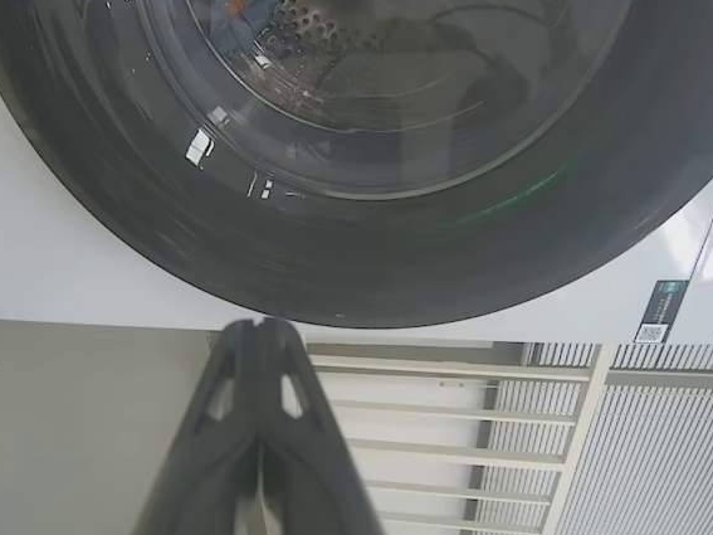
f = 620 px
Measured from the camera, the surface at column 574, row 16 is 36 cm away.
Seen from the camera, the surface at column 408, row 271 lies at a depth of 43 cm.
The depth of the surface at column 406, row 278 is 43 cm.
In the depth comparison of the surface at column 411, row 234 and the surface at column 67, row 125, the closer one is the surface at column 67, row 125.
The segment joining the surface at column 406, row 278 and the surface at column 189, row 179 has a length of 16 cm.
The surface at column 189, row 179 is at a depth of 39 cm.
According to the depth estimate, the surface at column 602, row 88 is 38 cm from the camera.
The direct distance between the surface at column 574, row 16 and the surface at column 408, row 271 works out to 18 cm.
